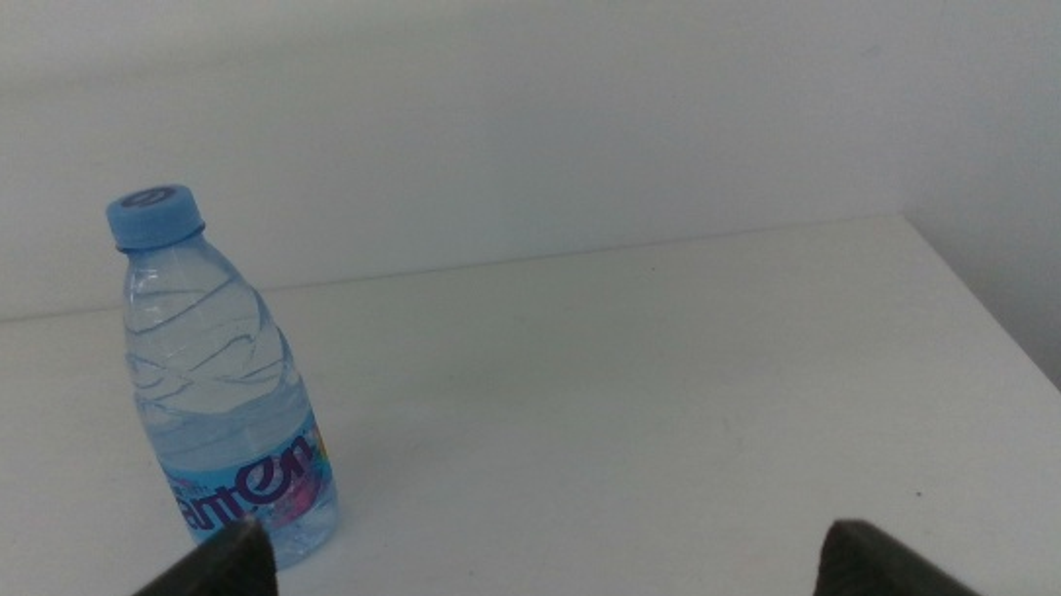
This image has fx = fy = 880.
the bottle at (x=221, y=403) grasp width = 6.4 cm
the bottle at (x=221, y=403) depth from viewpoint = 34.2 cm
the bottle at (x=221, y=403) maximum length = 16.5 cm
